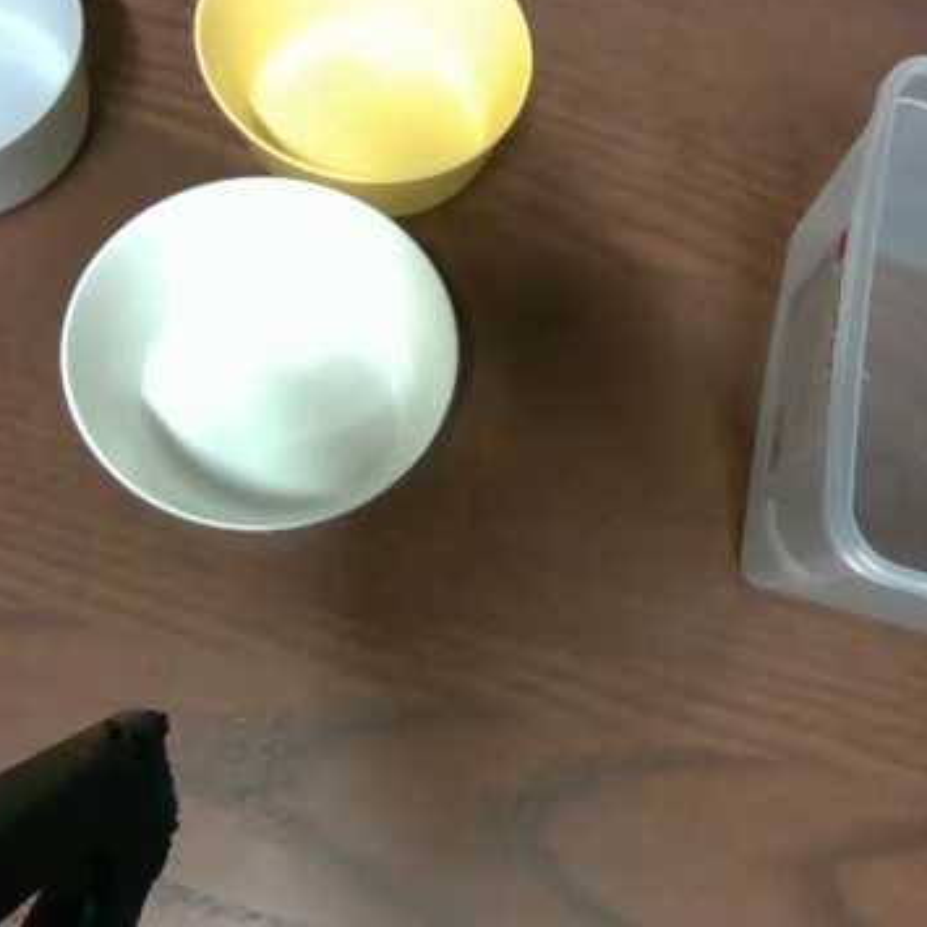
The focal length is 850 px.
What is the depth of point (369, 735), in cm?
28.6
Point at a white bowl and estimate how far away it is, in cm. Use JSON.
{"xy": [259, 348], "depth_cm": 30.9}
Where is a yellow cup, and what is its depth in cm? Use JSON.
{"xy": [364, 77], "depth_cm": 35.1}
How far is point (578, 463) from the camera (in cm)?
32.7
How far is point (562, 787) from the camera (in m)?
0.295
